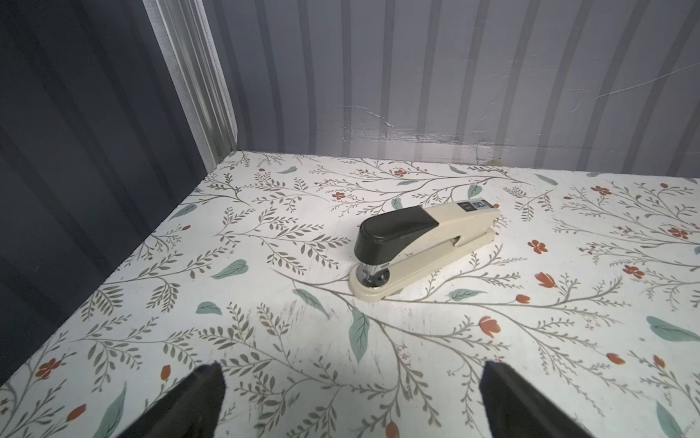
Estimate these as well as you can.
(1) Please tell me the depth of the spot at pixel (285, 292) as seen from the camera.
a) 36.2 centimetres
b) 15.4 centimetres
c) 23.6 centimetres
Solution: c) 23.6 centimetres
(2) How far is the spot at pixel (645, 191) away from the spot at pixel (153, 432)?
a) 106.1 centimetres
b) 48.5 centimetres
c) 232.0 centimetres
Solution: b) 48.5 centimetres
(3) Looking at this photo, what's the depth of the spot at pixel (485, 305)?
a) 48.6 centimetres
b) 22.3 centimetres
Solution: b) 22.3 centimetres
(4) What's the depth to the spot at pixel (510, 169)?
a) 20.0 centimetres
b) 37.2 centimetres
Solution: b) 37.2 centimetres
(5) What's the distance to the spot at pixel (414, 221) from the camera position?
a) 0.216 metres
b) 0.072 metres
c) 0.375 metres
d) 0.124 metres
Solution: a) 0.216 metres
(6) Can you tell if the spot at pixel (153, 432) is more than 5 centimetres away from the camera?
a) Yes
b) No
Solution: a) Yes
